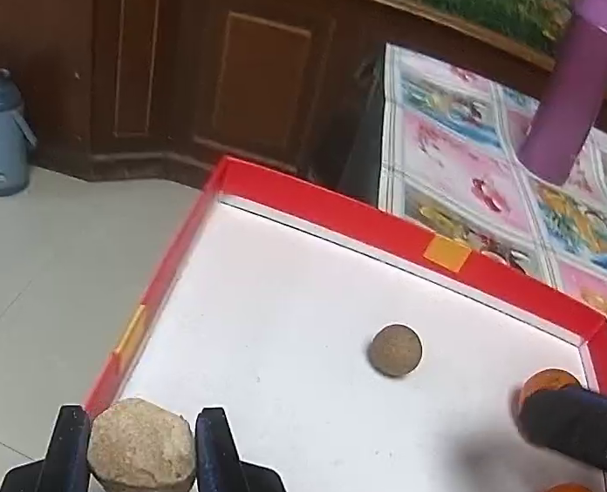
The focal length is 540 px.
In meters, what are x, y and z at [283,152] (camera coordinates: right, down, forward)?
(-0.054, -0.271, 1.567)

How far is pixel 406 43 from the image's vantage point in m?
1.314

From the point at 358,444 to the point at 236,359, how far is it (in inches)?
2.38

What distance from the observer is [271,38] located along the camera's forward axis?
4.494 ft

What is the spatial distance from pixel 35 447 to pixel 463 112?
0.923 m

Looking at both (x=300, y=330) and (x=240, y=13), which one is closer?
(x=300, y=330)

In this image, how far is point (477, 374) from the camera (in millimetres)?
260

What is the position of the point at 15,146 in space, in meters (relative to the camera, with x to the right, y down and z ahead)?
(-0.799, -0.298, 1.350)

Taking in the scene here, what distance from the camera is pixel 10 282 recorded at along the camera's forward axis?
1178 mm

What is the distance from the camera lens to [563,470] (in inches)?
9.10

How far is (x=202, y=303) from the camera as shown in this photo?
0.231 m

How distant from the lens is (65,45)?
1.297 m

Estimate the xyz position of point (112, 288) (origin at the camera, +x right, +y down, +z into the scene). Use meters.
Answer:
(-0.467, 0.105, 1.263)

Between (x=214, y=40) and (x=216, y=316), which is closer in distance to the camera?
(x=216, y=316)

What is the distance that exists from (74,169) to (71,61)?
355mm

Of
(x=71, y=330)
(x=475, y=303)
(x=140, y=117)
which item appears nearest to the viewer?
(x=475, y=303)

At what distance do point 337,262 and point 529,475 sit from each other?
0.483 ft

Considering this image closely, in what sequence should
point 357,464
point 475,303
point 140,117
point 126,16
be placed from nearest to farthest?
point 357,464 < point 475,303 < point 126,16 < point 140,117

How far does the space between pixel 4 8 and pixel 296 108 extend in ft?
2.883

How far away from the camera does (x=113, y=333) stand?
1.160 meters

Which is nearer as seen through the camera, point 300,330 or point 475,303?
point 300,330

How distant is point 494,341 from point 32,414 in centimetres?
95.6

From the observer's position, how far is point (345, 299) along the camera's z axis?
0.266 meters
